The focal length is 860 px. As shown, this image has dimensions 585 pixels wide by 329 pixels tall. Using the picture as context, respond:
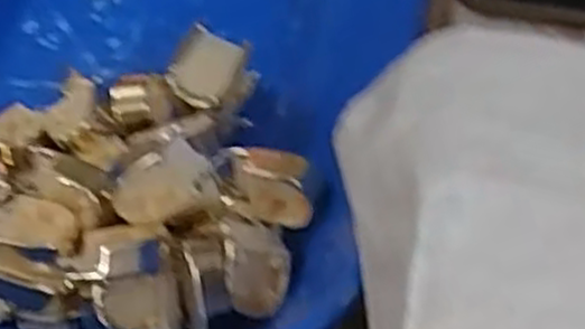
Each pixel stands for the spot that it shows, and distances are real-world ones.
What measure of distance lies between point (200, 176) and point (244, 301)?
8.8 cm

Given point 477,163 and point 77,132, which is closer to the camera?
point 477,163

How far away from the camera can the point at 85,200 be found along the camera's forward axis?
1.888 ft

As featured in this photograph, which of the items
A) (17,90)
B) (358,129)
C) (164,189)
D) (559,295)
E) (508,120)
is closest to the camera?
(559,295)

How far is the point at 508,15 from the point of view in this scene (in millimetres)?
416

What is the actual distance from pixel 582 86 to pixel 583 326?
0.114 meters

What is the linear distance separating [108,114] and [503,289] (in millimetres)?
385

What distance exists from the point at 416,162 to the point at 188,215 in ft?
0.830

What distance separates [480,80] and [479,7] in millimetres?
46

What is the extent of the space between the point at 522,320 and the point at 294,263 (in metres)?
0.259

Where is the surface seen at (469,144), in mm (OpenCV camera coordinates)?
(77, -9, 373)

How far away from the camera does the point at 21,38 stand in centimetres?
78.4

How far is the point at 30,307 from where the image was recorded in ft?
1.822

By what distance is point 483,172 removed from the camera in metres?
0.366

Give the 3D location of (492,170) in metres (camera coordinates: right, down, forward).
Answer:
(0.086, 0.003, 0.366)

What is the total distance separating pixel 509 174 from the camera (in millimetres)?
366

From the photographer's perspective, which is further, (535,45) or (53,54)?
(53,54)

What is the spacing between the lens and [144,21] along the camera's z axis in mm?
793

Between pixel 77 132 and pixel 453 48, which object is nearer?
pixel 453 48

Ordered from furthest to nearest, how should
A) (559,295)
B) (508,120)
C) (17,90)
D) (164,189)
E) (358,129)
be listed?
(17,90) → (164,189) → (358,129) → (508,120) → (559,295)

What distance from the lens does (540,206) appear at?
361 millimetres

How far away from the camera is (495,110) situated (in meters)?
0.382

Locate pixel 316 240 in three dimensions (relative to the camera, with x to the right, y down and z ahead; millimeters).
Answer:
(16, 50, 563)
